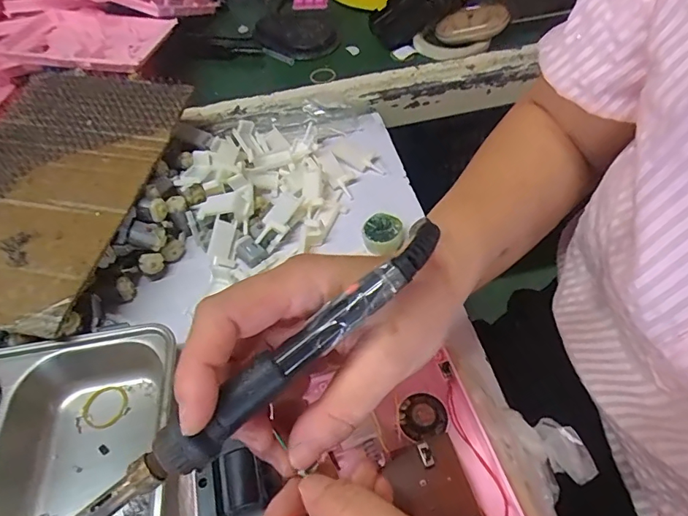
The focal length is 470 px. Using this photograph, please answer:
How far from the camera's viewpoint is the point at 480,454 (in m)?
0.263

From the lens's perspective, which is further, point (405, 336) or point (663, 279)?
point (663, 279)

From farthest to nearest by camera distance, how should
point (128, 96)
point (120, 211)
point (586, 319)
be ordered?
point (128, 96) → point (120, 211) → point (586, 319)

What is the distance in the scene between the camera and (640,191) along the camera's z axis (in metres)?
0.218

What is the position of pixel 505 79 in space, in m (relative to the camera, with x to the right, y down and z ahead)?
(0.184, -0.204, 0.531)

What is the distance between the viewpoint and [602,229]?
0.275m

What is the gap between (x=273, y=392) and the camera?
0.178 m

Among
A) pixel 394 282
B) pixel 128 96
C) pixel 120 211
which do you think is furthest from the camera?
pixel 128 96

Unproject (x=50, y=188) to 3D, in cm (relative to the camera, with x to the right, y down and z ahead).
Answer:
(-24.2, -5.7, 38.4)

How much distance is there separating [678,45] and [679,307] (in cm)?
11.6

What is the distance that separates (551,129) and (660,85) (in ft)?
0.403

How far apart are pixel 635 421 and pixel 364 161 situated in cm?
31.1

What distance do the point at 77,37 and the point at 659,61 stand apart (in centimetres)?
60.5

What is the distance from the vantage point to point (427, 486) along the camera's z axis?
0.249m

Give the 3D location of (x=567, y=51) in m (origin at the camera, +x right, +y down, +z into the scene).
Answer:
(0.134, -0.124, 0.279)

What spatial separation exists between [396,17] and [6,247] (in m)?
0.500

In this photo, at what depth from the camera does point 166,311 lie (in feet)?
1.221

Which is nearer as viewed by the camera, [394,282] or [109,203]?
[394,282]

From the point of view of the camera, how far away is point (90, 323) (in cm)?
33.8

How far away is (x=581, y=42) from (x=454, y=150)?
313 millimetres

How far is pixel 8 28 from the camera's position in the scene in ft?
1.901

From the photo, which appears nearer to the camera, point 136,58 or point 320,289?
point 320,289

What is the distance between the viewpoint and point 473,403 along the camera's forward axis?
275 mm
